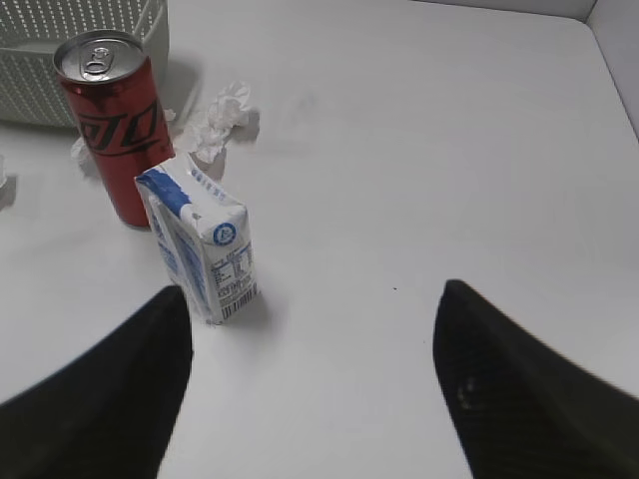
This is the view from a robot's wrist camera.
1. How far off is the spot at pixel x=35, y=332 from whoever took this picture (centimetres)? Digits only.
33.0
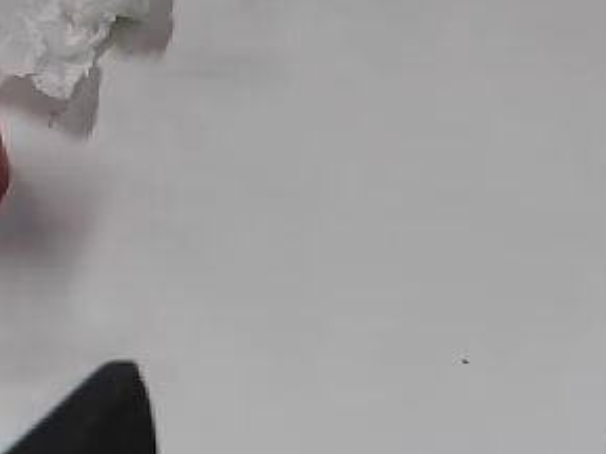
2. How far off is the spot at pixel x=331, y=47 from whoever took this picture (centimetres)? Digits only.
46.2
